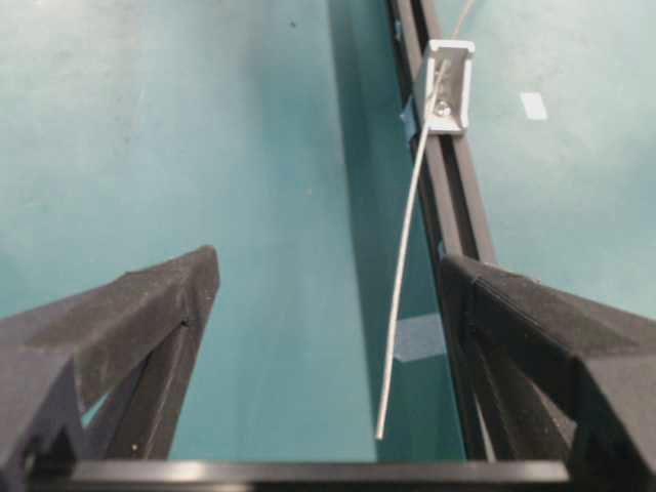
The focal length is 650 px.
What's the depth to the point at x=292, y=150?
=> 30.9 cm.
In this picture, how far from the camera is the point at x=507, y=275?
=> 14.2 cm.
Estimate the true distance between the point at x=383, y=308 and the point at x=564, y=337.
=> 16.9 cm.
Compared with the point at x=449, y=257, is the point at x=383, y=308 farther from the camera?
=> Yes.
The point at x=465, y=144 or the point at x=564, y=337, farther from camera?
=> The point at x=465, y=144.
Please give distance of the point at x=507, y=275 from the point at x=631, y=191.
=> 21.6 cm.
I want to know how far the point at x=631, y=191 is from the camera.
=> 32.2 cm.
